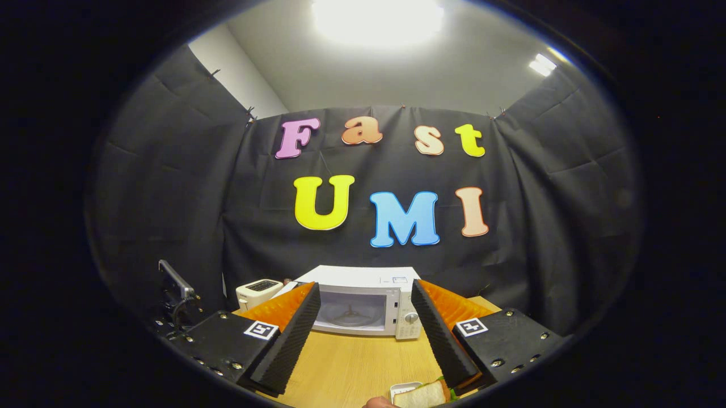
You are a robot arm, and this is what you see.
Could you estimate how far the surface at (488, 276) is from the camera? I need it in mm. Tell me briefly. Estimated at 772 mm.
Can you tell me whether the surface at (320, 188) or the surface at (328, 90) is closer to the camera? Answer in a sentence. The surface at (320, 188) is closer to the camera.
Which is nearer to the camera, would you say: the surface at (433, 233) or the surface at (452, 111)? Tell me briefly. the surface at (433, 233)
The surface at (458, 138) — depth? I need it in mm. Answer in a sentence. I'd say 981 mm.
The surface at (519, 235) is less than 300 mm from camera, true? no
